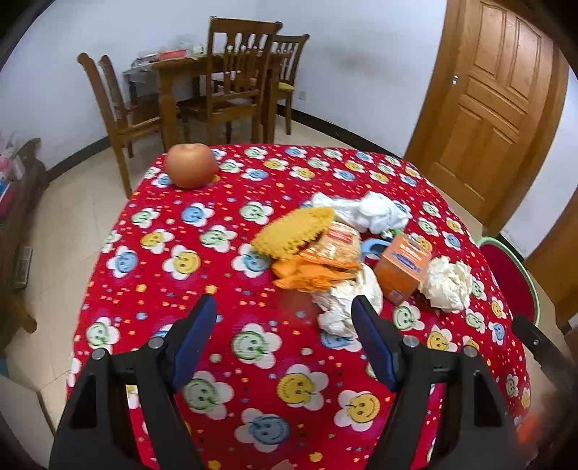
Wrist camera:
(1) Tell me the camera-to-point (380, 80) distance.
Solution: 124.2 centimetres.
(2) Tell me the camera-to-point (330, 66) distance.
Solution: 144.3 centimetres.
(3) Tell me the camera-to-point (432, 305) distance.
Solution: 17.9 centimetres.
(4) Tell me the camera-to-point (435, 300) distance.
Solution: 17.5 centimetres.
